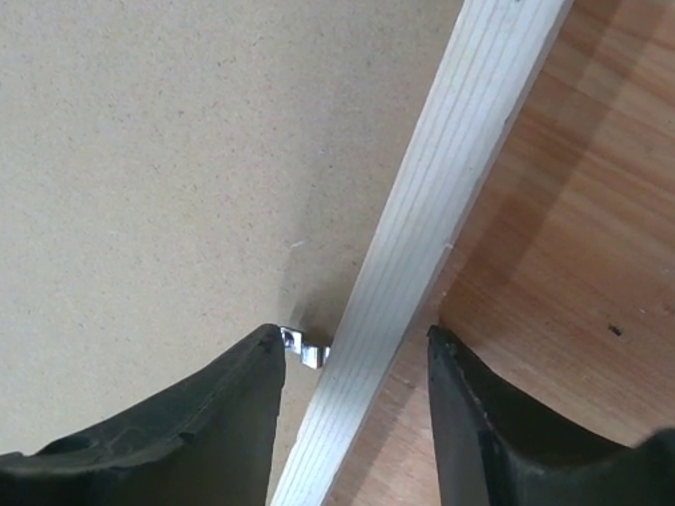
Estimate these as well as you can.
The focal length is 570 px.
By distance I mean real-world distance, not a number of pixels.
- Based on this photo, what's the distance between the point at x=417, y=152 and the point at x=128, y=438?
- approximately 7.8 centimetres
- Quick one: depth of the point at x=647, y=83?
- approximately 10.3 centimetres
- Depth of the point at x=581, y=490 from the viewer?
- approximately 4.2 centimetres
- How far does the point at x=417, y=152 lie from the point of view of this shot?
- approximately 12.1 centimetres
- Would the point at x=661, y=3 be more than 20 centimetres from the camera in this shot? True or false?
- false
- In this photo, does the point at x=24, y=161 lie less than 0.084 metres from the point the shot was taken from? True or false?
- false
